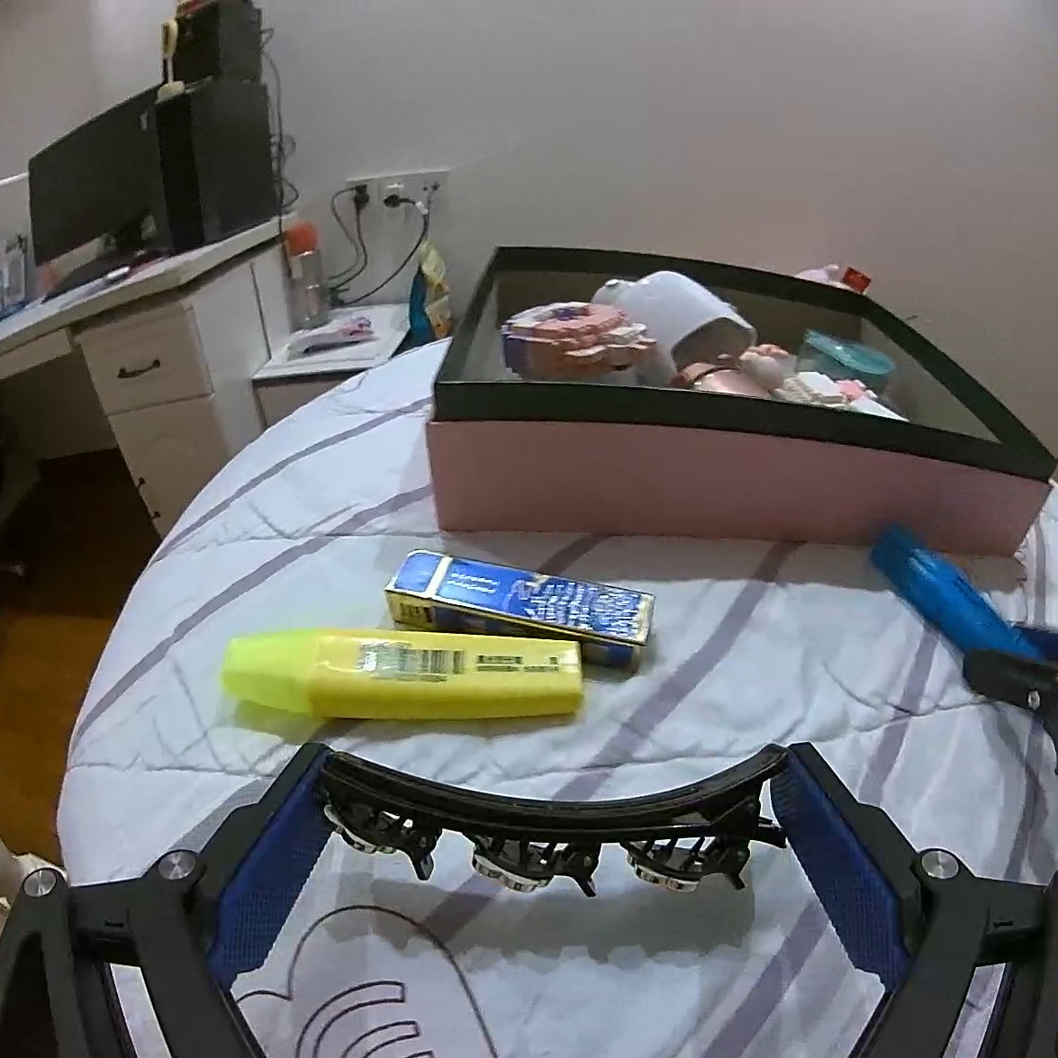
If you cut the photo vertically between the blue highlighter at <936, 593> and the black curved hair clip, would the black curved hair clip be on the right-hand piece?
no
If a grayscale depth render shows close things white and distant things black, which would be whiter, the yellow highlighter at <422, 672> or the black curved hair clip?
the black curved hair clip
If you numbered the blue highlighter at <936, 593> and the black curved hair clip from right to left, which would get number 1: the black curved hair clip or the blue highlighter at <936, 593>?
the blue highlighter
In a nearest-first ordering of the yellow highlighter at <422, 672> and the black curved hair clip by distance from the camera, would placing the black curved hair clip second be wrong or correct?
wrong
